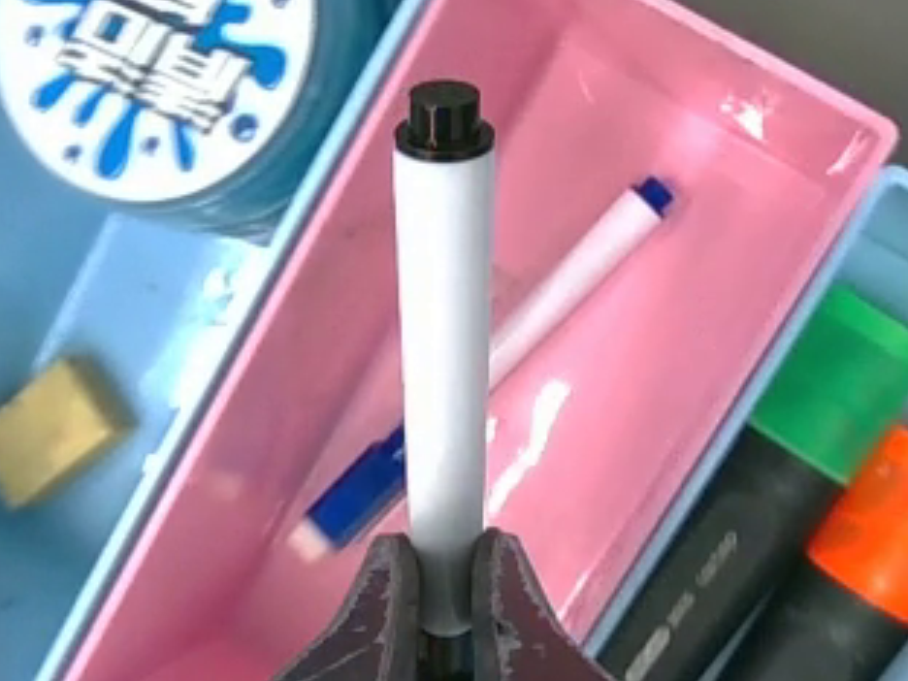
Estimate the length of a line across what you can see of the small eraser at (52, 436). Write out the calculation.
True size ≈ 2.3 cm
Edge pixels: (17, 390), (77, 469)
Apparent size = √((77 - 17)² + (469 - 390)²) = 99 px
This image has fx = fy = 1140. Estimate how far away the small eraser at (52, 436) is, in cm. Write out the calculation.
Depth = focal length · true size / apparent size = 1140 · 2.3 / 99 = 26.5 cm
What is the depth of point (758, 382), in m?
0.17
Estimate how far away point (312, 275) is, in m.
0.20
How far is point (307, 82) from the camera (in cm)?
18.2
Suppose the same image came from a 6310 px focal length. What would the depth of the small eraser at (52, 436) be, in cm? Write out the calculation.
Depth = focal length · true size / apparent size = 6310 · 2.3 / 99 = 146.6 cm
